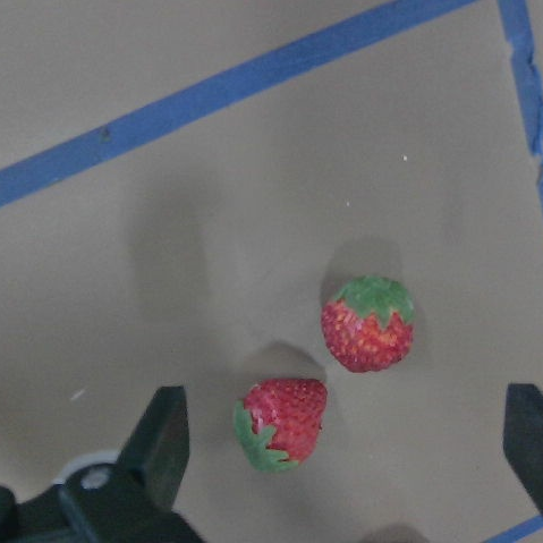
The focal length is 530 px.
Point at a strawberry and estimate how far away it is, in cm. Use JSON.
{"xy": [277, 421], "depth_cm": 17.5}
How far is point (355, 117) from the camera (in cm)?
17.7
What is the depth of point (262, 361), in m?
0.198
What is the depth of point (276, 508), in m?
0.220
